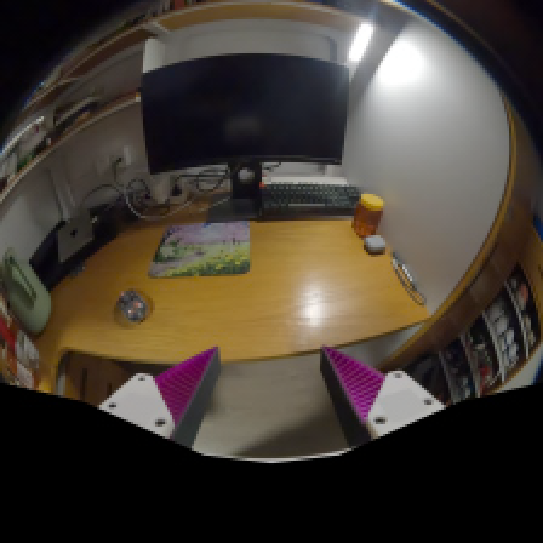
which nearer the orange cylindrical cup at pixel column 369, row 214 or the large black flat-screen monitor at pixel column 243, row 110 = large black flat-screen monitor
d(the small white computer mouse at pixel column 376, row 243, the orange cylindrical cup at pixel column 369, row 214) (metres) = 0.087
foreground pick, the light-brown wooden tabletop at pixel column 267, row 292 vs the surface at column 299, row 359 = light-brown wooden tabletop at pixel column 267, row 292
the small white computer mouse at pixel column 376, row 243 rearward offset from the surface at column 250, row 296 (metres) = 0.101
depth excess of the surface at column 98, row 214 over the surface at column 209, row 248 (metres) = 0.090
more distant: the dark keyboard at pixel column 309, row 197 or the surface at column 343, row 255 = dark keyboard at pixel column 309, row 197
